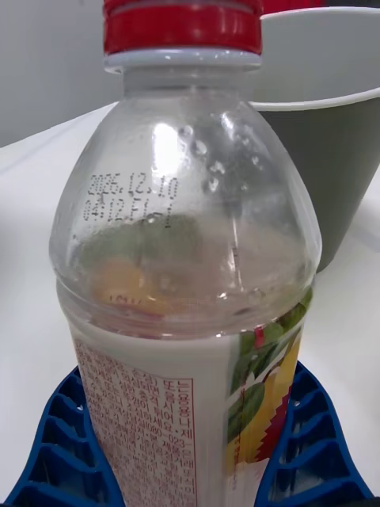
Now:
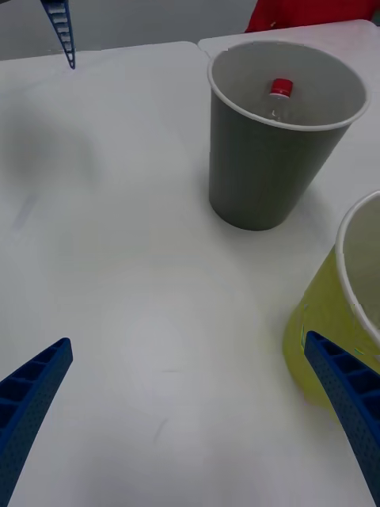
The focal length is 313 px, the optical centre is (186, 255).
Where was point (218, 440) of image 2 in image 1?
out of view
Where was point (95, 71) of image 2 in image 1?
[51, 149]
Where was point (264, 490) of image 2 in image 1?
out of view
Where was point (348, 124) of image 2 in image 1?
out of view
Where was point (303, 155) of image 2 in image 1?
[362, 146]
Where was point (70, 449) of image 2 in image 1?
out of view
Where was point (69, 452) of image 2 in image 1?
out of view
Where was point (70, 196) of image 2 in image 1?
[39, 305]
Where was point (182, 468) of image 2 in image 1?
out of view
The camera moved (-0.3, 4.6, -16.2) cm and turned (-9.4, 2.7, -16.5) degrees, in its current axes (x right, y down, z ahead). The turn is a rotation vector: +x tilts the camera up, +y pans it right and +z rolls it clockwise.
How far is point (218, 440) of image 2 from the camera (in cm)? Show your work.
Same point in image 1: out of view, so can't triangulate
Depth: about 37.5 cm
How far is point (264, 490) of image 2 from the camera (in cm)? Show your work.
Same point in image 1: out of view, so can't triangulate
Depth: about 35.3 cm
